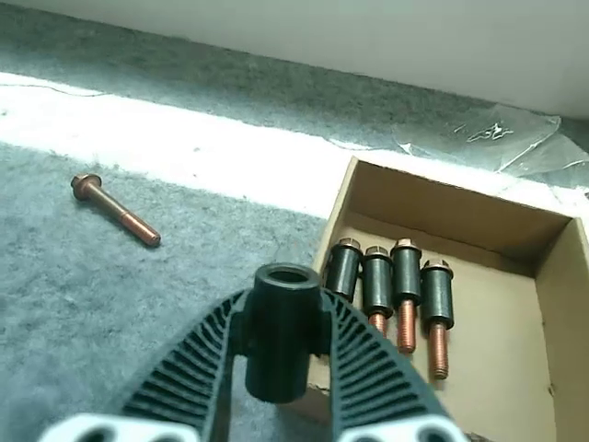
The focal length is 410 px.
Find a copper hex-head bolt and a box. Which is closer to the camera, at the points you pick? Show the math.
Copper hex-head bolt: pixel (86, 184), depth ~ 28.5 cm
Box: pixel (516, 386), depth ~ 23.7 cm
Comparison: 23.7 < 28.5
Closer to the camera: box
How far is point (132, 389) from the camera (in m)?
0.08
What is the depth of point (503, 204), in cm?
27.3
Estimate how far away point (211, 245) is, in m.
0.28
